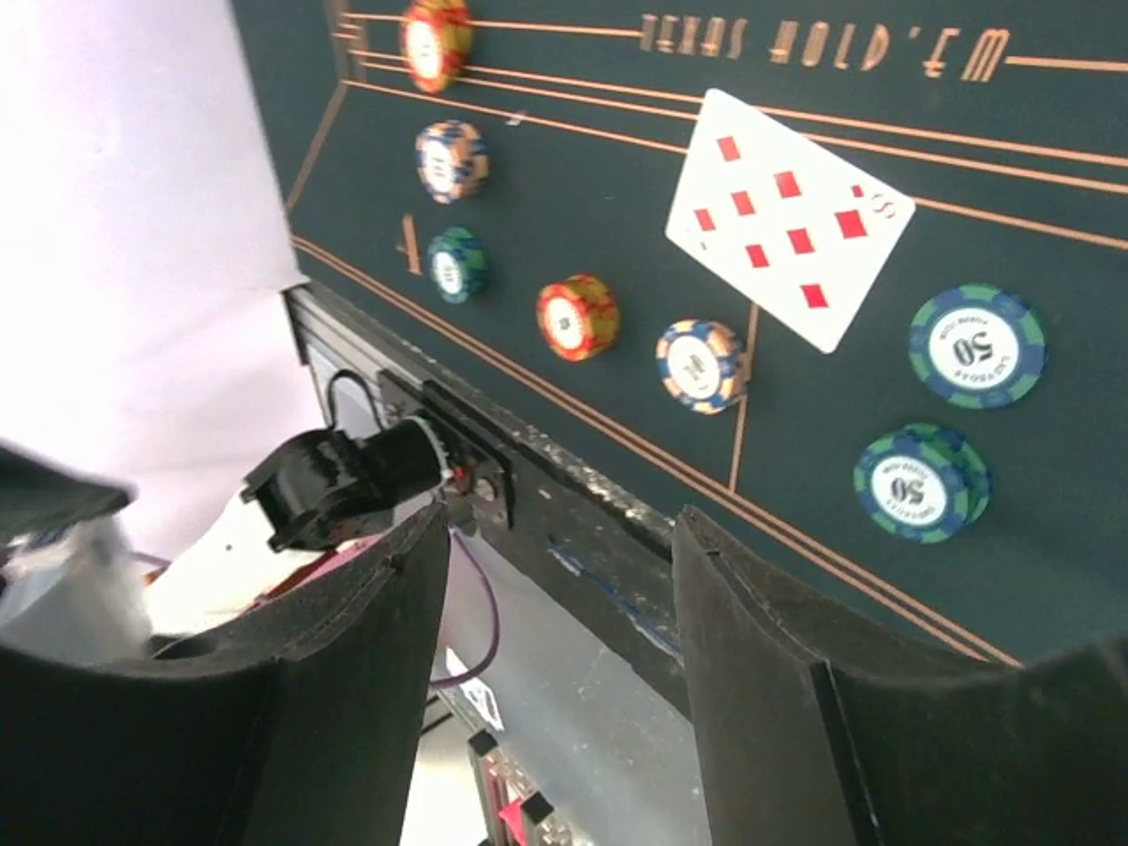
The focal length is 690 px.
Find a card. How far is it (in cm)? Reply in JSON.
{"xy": [794, 224], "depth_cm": 24.8}
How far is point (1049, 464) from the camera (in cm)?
21.2
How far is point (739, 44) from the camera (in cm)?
23.6
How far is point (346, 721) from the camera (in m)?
0.082
